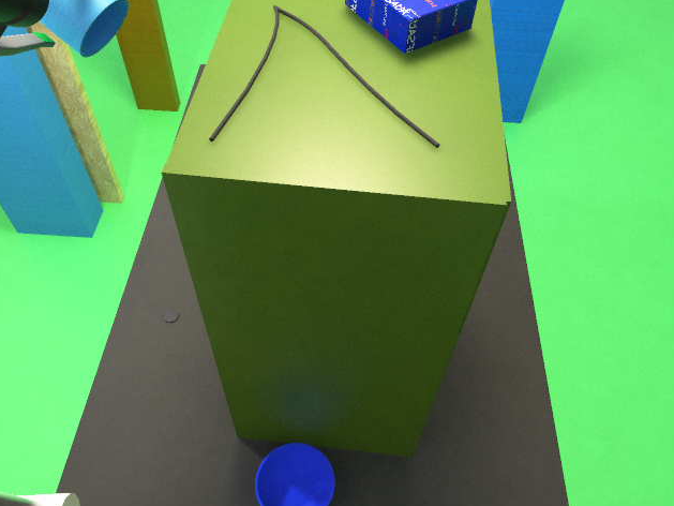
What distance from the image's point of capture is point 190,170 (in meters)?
0.387

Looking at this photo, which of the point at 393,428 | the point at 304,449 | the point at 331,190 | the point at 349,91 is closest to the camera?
the point at 331,190

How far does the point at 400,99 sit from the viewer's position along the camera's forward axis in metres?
0.441

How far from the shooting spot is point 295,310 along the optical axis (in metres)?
0.503

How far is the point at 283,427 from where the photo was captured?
0.718 m

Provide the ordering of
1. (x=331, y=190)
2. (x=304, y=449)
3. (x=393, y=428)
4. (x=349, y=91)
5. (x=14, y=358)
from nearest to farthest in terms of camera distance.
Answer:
(x=331, y=190), (x=349, y=91), (x=393, y=428), (x=304, y=449), (x=14, y=358)

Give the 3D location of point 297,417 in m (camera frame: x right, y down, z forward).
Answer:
(-0.047, 0.193, 0.689)

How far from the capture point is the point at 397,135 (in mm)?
415

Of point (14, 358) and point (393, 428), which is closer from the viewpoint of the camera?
point (393, 428)

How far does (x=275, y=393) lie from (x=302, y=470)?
0.497 ft

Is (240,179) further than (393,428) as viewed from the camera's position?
No

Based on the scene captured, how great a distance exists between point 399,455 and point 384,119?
48.5cm

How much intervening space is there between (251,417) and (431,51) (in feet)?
1.512

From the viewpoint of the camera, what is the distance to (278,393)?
2.107ft

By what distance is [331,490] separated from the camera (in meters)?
0.696

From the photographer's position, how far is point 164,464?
2.422 ft

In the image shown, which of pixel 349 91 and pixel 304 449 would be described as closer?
pixel 349 91

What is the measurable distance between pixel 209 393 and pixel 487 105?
0.548 metres

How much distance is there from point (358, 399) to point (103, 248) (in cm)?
166.3

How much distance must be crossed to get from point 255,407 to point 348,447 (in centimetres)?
14.7

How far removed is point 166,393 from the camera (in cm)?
79.6

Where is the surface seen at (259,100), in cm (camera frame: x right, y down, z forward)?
(-5.7, -11.3, 43.5)

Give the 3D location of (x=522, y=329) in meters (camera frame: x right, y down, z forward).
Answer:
(0.276, 0.114, 0.875)
